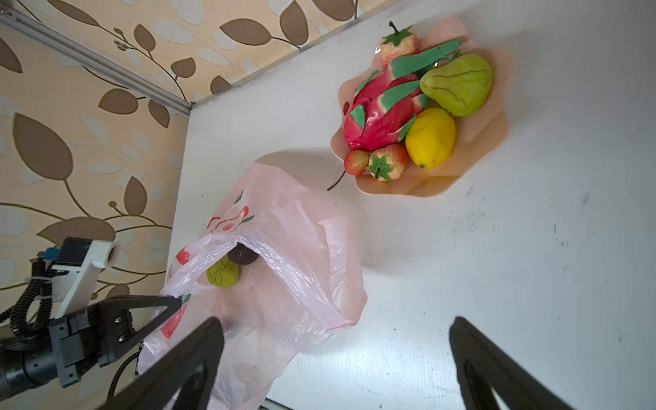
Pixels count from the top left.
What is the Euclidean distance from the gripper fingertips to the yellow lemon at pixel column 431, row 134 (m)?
0.268 metres

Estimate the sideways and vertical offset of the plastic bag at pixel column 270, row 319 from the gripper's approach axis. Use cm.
left: 12.9 centimetres, then down: 31.9 centimetres

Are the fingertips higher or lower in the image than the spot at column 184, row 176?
lower

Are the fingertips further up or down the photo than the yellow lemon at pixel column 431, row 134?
down

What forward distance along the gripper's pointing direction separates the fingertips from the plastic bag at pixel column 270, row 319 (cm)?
24.8 centimetres

